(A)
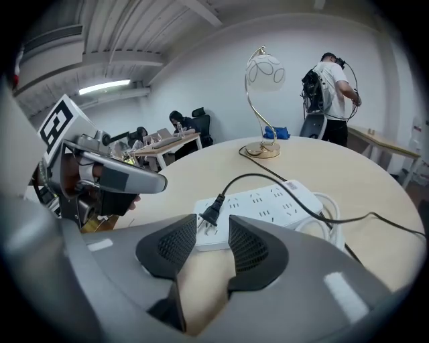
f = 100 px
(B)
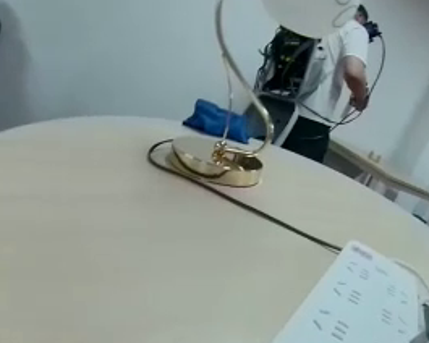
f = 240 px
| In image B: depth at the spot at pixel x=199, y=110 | 0.614 m |
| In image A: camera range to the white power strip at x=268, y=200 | 0.154 m |
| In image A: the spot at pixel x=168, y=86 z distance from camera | 1.911 m |
